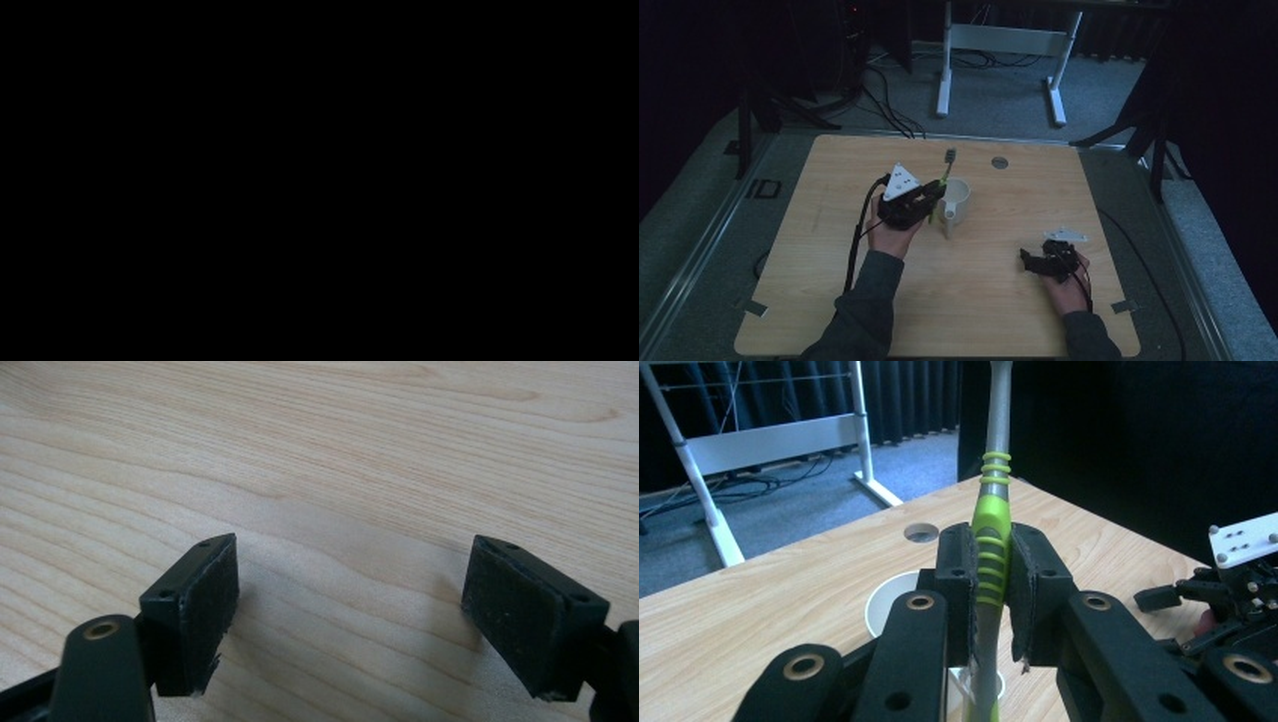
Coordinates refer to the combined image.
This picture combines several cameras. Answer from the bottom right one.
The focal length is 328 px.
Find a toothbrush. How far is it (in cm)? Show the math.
Position in the image: (990, 564)
Endpoints: (975, 541), (1011, 542)
Span in pixels = sqrt((1011 - 975)^2 + (542 - 541)^2) = 36 px
Physical span ≈ 1.1 cm
Depth = focal length * physical span / span in pixels = 328 * 1.1 / 36 = 10.0 cm
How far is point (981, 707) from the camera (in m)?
0.105
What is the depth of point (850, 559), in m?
0.408
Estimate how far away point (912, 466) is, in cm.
190.5
